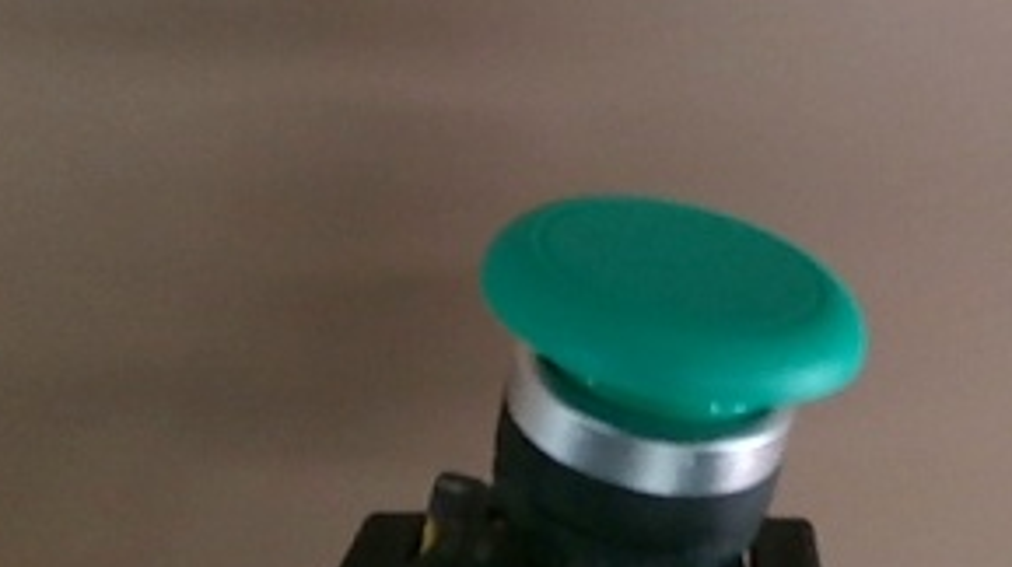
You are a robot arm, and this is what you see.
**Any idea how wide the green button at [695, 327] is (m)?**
Edge to edge, the green button at [695, 327] spans 0.039 m.

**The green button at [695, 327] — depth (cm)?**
Looking through the camera, the green button at [695, 327] is about 13.1 cm away.

